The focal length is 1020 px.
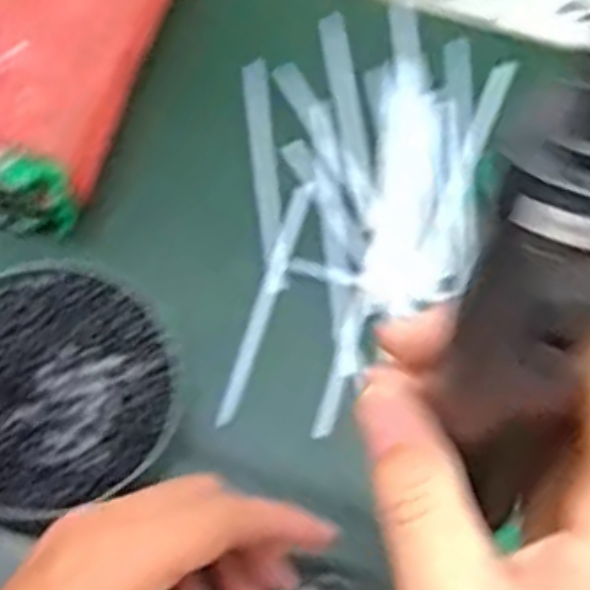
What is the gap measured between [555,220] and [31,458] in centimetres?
29.6

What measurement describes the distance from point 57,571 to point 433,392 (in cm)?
15.9

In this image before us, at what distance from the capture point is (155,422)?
41.7 cm

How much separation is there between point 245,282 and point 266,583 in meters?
0.142

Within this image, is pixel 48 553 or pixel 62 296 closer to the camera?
pixel 48 553

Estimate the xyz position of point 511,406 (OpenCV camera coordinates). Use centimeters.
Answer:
(5.1, 2.7, 24.5)

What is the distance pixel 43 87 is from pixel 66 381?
0.134 metres

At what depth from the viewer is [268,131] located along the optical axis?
0.506 meters

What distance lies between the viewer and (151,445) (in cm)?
41.1

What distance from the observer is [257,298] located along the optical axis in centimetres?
46.4

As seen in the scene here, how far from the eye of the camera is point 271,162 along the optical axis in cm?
49.8

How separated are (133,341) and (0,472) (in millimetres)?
79

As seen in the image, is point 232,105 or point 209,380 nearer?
point 209,380

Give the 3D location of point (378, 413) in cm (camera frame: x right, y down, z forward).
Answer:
(2.1, 3.0, 25.5)

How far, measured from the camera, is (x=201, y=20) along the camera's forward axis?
53.7cm

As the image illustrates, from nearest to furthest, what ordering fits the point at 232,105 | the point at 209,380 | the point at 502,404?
the point at 502,404 < the point at 209,380 < the point at 232,105

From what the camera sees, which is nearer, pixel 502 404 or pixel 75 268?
pixel 502 404

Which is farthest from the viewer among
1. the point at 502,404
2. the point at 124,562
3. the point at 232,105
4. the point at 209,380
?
the point at 232,105

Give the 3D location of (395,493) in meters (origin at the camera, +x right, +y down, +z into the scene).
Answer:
(0.024, 0.048, 0.244)

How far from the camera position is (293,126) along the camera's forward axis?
1.660 ft

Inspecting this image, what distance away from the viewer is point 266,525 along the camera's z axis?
35.8cm

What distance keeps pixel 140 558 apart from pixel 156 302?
0.492 feet

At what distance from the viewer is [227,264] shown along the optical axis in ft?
1.552
